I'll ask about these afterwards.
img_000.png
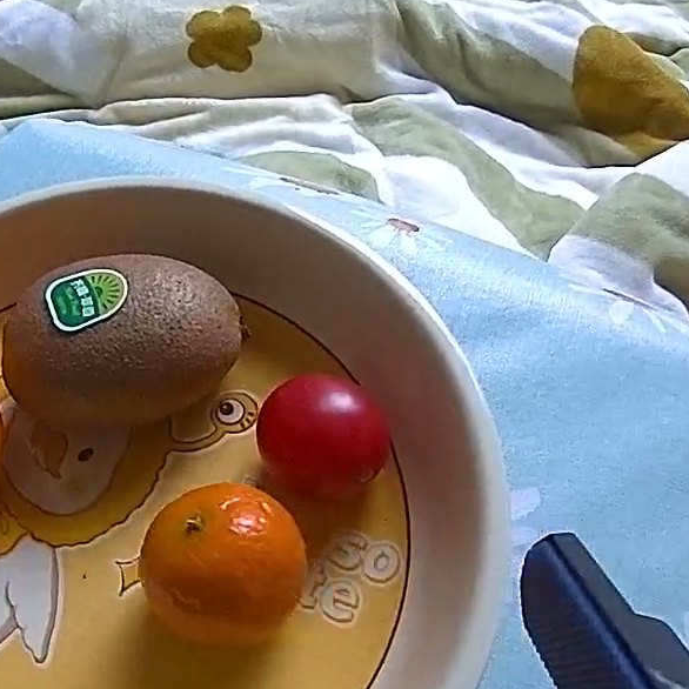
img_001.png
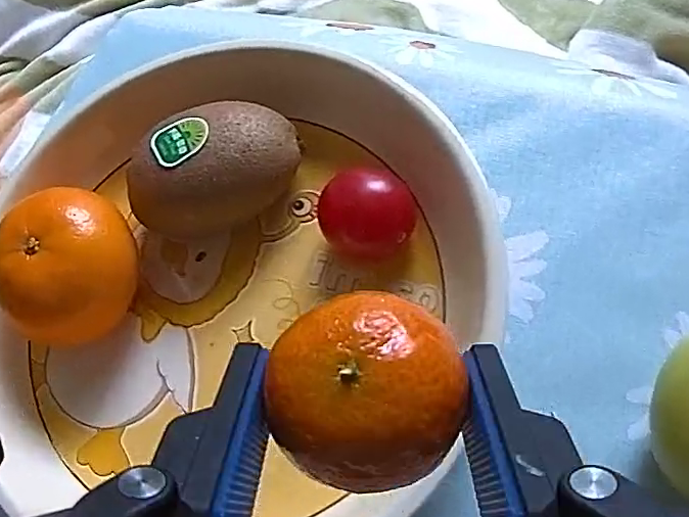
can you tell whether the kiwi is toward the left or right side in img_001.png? Left.
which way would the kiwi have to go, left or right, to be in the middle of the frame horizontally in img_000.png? Right.
